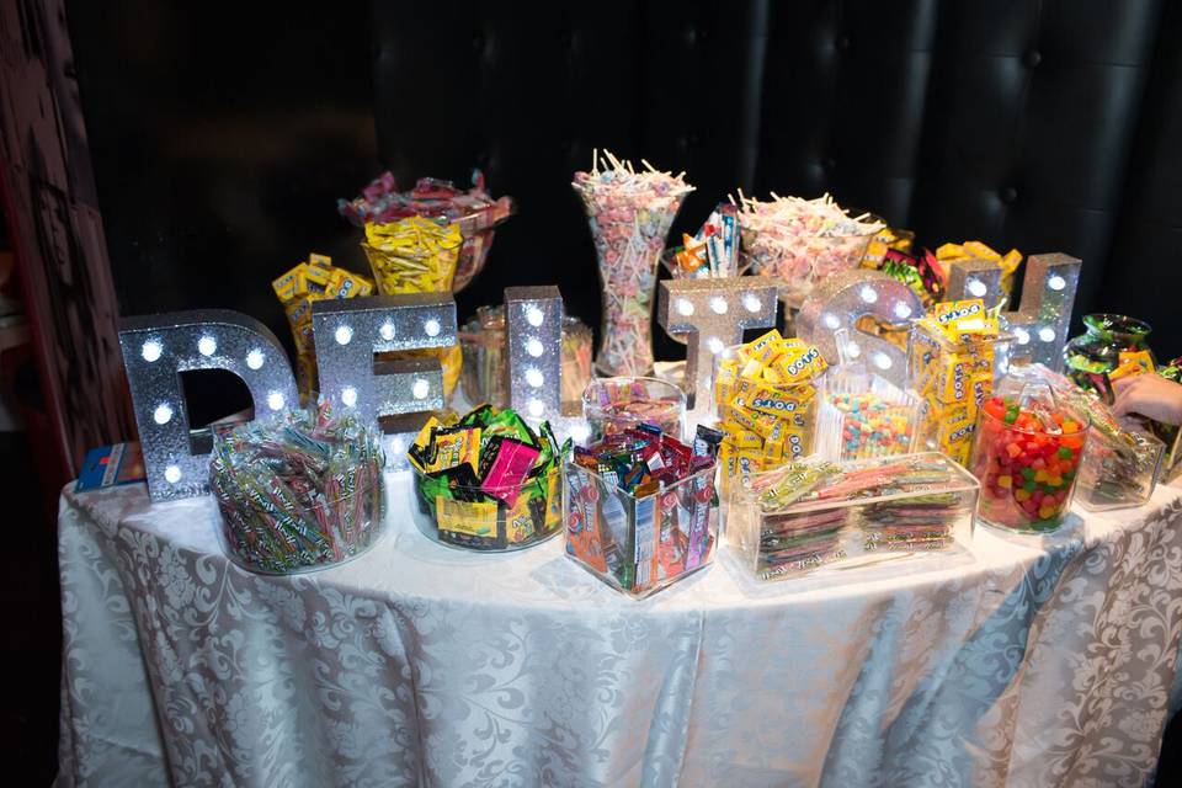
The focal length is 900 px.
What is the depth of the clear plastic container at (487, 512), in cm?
118.6
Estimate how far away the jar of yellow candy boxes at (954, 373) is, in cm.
134.4
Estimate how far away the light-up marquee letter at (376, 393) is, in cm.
136.7
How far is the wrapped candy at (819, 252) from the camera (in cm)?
163.9
